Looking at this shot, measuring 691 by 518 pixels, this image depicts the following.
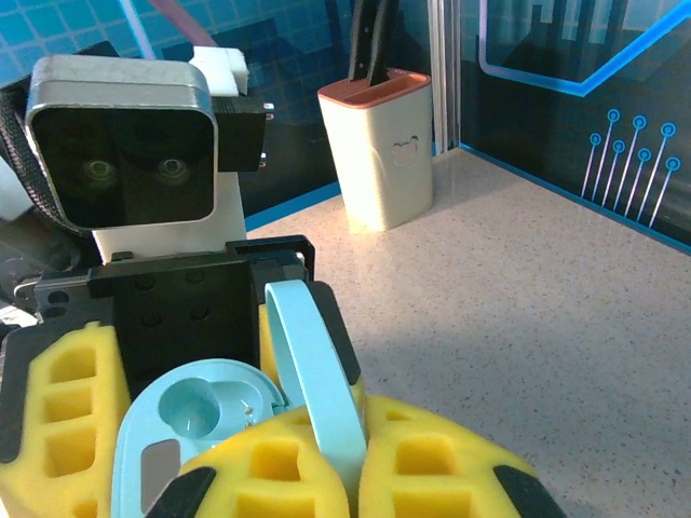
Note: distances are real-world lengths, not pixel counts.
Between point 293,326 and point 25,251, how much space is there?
20.4 cm

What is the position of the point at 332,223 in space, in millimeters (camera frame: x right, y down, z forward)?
(-25, -66, 708)

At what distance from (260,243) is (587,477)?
34.7 centimetres

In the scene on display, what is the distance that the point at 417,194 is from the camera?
2.167 feet

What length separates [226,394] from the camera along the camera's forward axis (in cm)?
10.6

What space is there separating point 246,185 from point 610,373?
62.0cm

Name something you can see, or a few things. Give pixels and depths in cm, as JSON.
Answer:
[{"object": "lid", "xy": [319, 378], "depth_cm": 7.5}]

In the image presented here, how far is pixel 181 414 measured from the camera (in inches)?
4.08

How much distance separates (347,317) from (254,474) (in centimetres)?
47.1

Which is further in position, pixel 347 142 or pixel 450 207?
pixel 450 207

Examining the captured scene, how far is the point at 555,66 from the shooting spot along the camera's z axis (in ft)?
2.03

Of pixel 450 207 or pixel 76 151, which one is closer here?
pixel 76 151

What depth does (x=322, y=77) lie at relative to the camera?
2.386ft

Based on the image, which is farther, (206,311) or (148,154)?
(206,311)

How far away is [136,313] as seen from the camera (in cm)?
14.1

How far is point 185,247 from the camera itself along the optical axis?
0.15 meters

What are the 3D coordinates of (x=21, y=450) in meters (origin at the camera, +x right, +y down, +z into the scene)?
(-0.072, 0.042, 0.093)

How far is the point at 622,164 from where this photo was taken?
0.58 m
